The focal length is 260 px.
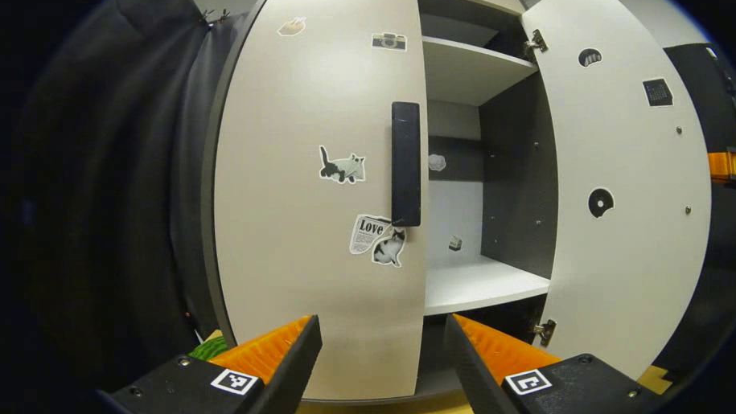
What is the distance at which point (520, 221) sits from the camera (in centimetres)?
44.9

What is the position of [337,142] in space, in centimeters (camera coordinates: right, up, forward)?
(-3.4, 8.0, 27.2)

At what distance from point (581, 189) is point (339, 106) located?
353 millimetres

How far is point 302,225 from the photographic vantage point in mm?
271

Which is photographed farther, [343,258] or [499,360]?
[343,258]

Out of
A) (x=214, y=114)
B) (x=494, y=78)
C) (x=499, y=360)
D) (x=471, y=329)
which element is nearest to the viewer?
(x=499, y=360)

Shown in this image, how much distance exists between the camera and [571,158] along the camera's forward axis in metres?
0.291

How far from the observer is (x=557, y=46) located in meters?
0.254

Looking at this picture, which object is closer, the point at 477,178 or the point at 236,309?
the point at 236,309

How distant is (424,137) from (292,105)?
15.7 cm

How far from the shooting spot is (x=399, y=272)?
11.11 inches

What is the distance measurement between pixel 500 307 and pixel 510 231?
0.196 metres

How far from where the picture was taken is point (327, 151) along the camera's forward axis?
10.69 inches

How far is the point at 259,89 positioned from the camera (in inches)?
10.22

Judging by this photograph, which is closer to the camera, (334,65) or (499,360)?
(499,360)

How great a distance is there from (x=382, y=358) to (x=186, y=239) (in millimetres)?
703

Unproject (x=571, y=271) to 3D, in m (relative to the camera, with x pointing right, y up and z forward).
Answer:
(0.306, -0.112, 0.289)

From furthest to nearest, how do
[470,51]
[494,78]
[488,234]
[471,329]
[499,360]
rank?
[488,234]
[494,78]
[470,51]
[471,329]
[499,360]

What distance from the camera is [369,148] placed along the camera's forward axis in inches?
10.85

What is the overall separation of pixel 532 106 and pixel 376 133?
33.5 cm

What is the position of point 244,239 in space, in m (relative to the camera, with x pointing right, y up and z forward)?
(-0.139, -0.041, 0.263)

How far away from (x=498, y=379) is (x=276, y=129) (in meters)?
0.304

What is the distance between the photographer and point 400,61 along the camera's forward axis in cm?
27.8
